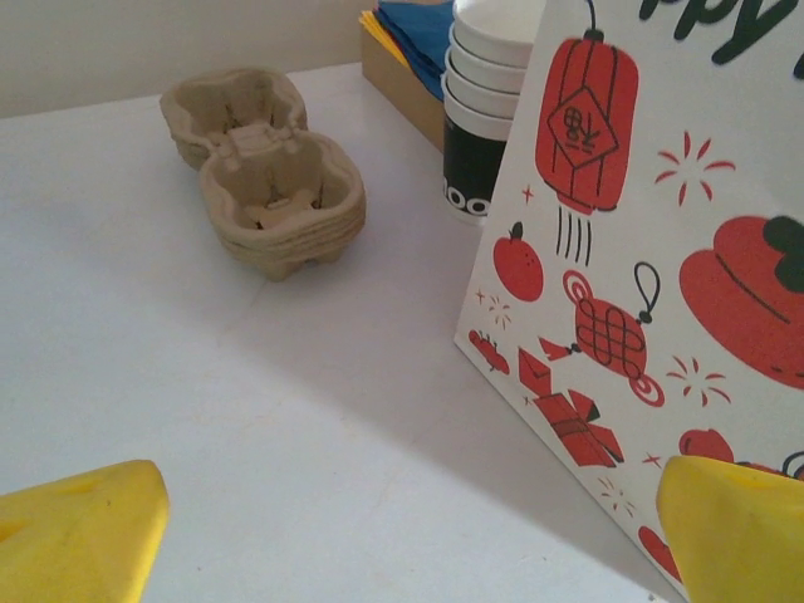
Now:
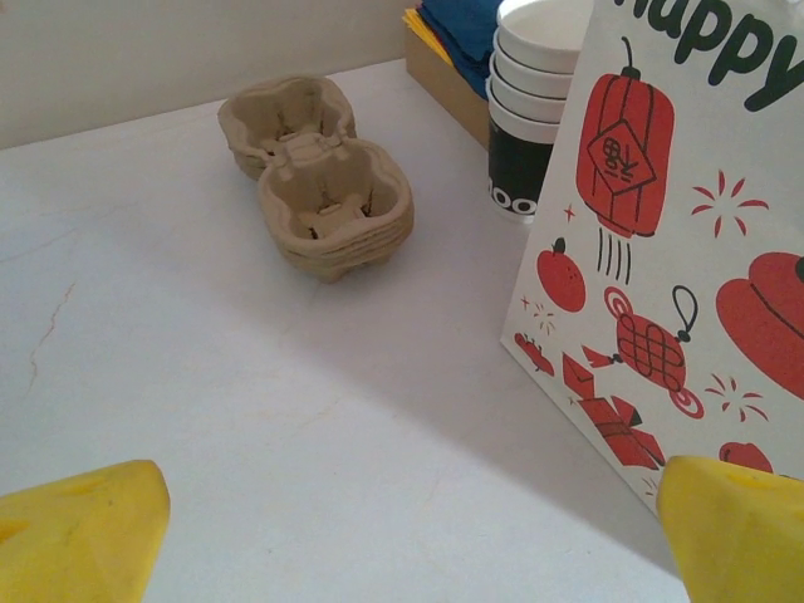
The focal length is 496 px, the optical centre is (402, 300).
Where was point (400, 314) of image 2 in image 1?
[350, 313]
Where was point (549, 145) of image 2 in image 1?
[504, 137]
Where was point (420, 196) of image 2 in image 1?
[373, 196]
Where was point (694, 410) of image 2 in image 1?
[654, 398]
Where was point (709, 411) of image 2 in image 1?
[670, 398]
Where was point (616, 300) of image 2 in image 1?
[575, 285]
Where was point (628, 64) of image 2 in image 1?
[591, 26]
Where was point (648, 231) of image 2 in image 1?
[610, 205]
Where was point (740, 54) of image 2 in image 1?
[708, 5]
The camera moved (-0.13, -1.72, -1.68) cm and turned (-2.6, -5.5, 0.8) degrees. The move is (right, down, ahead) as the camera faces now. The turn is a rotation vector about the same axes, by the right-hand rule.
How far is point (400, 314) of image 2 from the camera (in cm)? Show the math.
Match in image 1: (350, 313)
Lens distortion: small
Without the rotation = (350, 313) rotated by (2.6, 5.5, -0.8) degrees = (398, 291)
Shift in y = 291 - 314 = -23 px
Pixels from centre = 291 - 300 = -9 px
Depth = (focal length * move down - pixels from centre * move ahead) / shift = (496 * (-1.72) - (-9) * (-1.68)) / (-23) = (-853.12 - 15.12) / (-23) = -868.24 / (-23) = 37.7 cm
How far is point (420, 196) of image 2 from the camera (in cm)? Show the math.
Match in image 1: (373, 196)
Lens distortion: small
Without the rotation = (373, 196) rotated by (2.6, 5.5, -0.8) degrees = (419, 172)
Shift in y = 172 - 196 = -24 px
Pixels from centre = 172 - 300 = -128 px
Depth = (focal length * move down - pixels from centre * move ahead) / shift = (496 * (-1.72) - (-128) * (-1.68)) / (-24) = (-853.12 - 215.04) / (-24) = -1068.16 / (-24) = 44.5 cm
